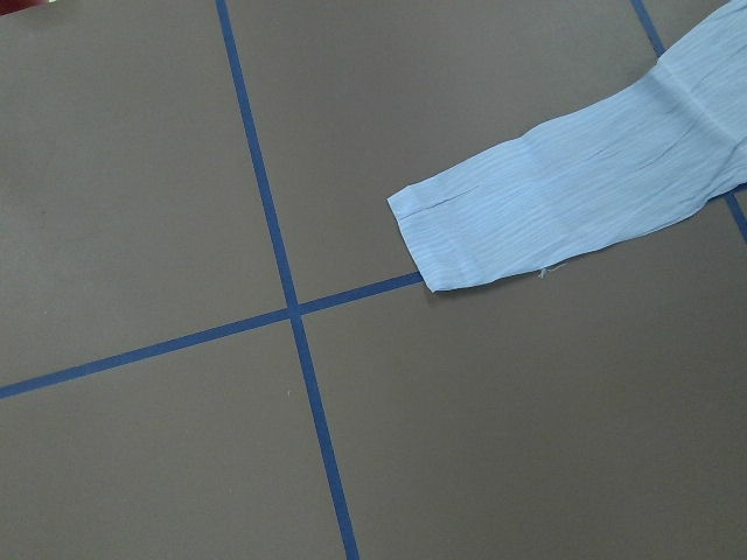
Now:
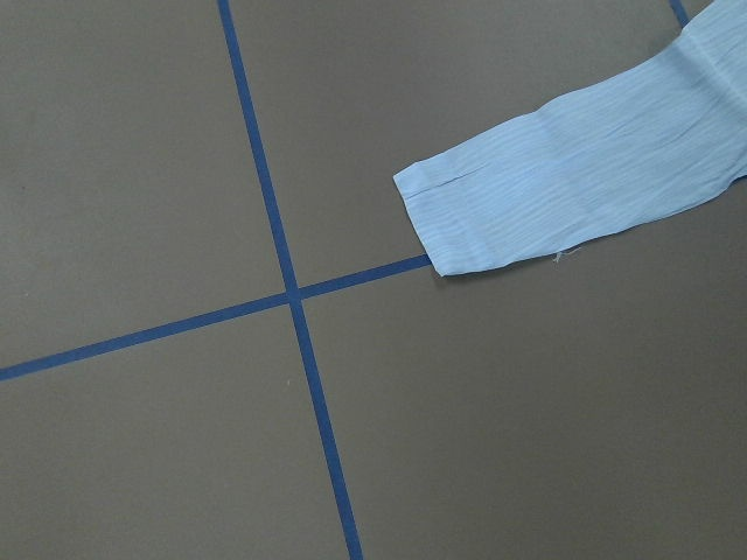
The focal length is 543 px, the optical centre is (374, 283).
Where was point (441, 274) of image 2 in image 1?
[432, 290]
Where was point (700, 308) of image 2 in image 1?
[679, 320]
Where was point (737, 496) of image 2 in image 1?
[716, 500]
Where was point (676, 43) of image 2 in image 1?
[652, 72]
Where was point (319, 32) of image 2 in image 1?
[318, 65]
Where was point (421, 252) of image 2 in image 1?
[414, 269]
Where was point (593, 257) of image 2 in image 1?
[576, 273]
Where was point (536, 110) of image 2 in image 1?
[521, 136]
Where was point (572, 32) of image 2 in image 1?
[554, 62]
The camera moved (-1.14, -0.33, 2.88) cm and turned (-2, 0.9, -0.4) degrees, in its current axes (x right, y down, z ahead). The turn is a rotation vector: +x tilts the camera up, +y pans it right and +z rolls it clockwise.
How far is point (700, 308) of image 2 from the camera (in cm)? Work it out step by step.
Same point in image 1: (679, 320)
Lens distortion: small
Corrected for the turn = (679, 320) rotated by (2, -0.9, 0.4) degrees = (667, 303)
Parallax in x = 667 - 700 = -33 px
Pixels from centre = 667 - 374 = 293 px
Depth = (focal length * move right - pixels from centre * move ahead) / parallax = (543 * (-1.14) - 293 * 2.88) / (-33) = (-619.02 - 843.84) / (-33) = -1462.86 / (-33) = 44.3 cm
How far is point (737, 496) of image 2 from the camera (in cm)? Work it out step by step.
Same point in image 1: (716, 500)
Lens distortion: small
Corrected for the turn = (716, 500) rotated by (2, -0.9, 0.4) degrees = (698, 479)
Parallax in x = 698 - 737 = -39 px
Pixels from centre = 698 - 374 = 324 px
Depth = (focal length * move right - pixels from centre * move ahead) / parallax = (543 * (-1.14) - 324 * 2.88) / (-39) = (-619.02 - 933.12) / (-39) = -1552.14 / (-39) = 39.8 cm
